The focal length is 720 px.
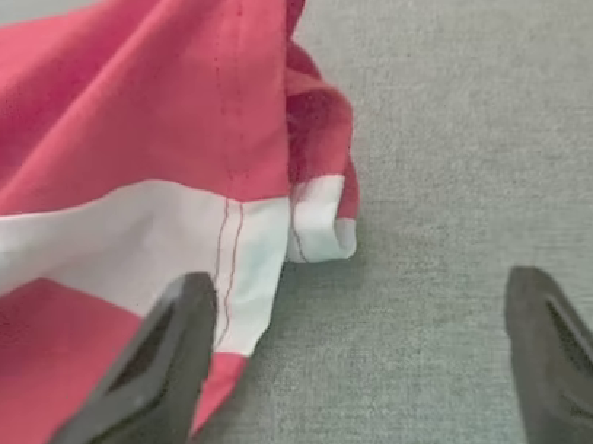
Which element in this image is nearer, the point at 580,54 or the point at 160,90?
the point at 160,90

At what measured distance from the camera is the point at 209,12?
0.178m

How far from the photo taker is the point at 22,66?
0.612ft

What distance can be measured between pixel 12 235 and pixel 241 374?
0.065 meters

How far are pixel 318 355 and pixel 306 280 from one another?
0.080ft

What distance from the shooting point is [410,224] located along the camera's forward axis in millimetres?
208

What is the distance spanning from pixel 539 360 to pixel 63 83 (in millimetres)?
140

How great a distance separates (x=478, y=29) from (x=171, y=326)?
21.1 centimetres

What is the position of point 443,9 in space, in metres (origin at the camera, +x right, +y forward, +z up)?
(0.059, 0.285, 0.085)

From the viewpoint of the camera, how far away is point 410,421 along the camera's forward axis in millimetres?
170

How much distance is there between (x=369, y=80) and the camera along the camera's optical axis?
0.257m

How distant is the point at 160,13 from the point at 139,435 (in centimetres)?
12.0

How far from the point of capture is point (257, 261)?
0.614 feet

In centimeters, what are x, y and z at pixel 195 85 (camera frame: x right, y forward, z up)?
(-2.5, 18.0, 3.4)

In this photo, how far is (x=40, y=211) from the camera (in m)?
0.179

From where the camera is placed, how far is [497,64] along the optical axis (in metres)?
0.251

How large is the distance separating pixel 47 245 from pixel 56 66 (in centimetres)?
4.4

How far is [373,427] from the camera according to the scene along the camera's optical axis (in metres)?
0.171

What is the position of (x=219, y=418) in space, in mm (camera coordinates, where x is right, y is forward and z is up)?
(-19, 180, -49)
